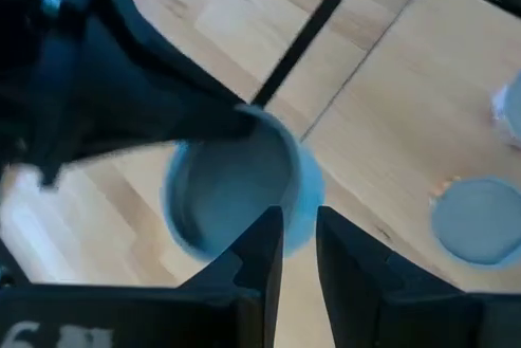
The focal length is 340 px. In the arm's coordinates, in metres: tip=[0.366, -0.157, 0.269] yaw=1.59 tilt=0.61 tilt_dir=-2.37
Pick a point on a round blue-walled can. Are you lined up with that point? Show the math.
Round blue-walled can: pixel (236, 195)
Where the gripper would land if lowered straight down: (385, 200)
Offset right in the picture: about -0.037 m
Offset up in the picture: about 0.008 m
Picture right, in the arm's axes = (cos(yaw), sin(yaw)) = (cos(1.59), sin(1.59)) = (-0.019, 1.000)
Picture up, in the arm's axes = (-sin(yaw), cos(yaw)) = (-1.000, -0.019)
Move = offset right * picture right + offset up * picture up = -0.037 * (-0.019, 1.000) + 0.008 * (-1.000, -0.019) = (-0.007, -0.037) m
New position = tip + move = (0.366, -0.157) + (-0.007, -0.037) = (0.359, -0.194) m
Length of the move = sqrt((-0.007)^2 + (-0.037)^2) = 0.038 m
Lined up (within 0.02 m)? 0.038 >= 0.02, so no
